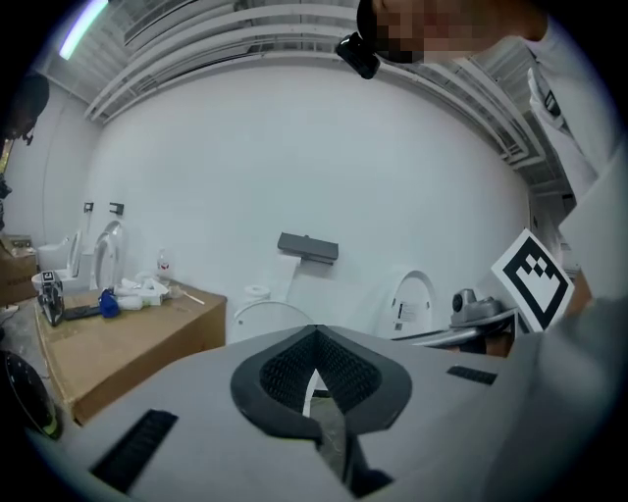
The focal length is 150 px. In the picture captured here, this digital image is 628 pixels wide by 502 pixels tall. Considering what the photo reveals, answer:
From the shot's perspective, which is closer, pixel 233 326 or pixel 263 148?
pixel 233 326

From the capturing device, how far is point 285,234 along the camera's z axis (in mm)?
727

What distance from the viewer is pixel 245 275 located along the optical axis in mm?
760

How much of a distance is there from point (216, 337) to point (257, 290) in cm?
44.9

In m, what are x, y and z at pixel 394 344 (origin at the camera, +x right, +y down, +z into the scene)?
(0.049, 0.057, 0.074)

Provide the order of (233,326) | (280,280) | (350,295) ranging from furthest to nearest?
1. (350,295)
2. (280,280)
3. (233,326)

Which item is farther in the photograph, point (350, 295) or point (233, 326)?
point (350, 295)

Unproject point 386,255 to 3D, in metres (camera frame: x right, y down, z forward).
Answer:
(0.399, 0.028, 0.776)

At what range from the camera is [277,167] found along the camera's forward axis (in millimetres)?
746

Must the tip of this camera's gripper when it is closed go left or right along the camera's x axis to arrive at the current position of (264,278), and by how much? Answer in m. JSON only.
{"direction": "left", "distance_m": 0.273}

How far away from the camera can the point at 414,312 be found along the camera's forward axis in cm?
70.2

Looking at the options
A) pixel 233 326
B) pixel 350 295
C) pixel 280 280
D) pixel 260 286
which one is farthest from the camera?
pixel 350 295

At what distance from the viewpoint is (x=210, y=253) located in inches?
29.60

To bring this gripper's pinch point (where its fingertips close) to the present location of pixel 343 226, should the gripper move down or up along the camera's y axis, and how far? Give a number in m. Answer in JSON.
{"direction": "up", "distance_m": 0.177}

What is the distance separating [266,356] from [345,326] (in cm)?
85.1

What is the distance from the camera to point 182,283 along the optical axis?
754 mm

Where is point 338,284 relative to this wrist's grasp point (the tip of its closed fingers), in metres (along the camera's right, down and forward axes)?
(0.120, 0.132, 0.668)

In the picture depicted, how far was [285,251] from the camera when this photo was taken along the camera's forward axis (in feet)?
2.289

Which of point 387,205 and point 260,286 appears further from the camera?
point 387,205

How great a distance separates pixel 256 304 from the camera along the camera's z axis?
48.6cm

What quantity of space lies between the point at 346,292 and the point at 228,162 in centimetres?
103.1

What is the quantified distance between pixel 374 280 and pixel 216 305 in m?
0.854

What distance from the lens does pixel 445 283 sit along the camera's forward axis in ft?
2.636

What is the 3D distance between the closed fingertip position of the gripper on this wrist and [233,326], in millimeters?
525

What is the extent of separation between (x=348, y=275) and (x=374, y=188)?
1.645 feet

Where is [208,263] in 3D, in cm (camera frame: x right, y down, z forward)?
(-61.2, 7.5, 75.4)
